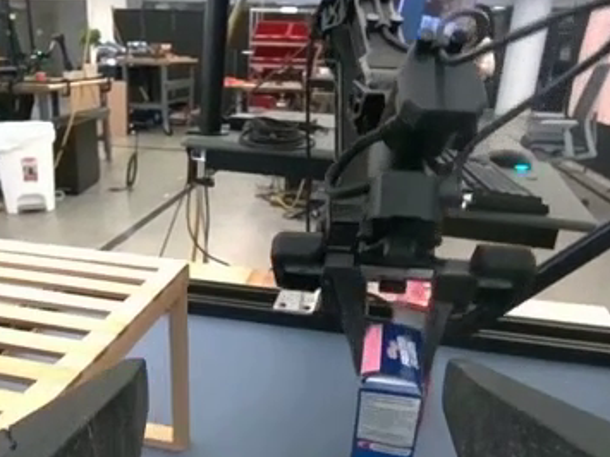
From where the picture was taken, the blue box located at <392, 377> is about 14.1 inches away.
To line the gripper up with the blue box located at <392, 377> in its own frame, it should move 3.2 inches to the right and 4.8 inches down.
